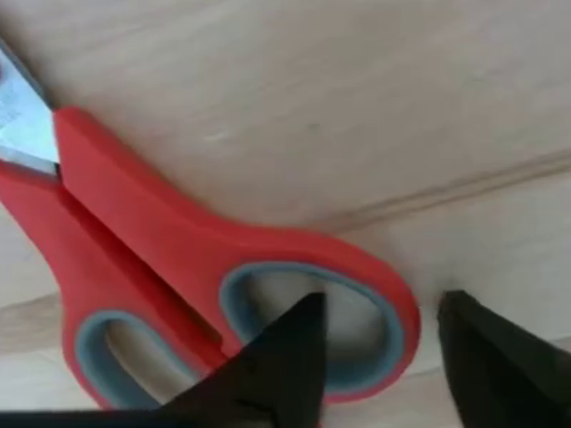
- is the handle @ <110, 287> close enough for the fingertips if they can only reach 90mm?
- yes
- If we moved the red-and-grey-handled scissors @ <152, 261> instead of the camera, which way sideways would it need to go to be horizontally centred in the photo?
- right
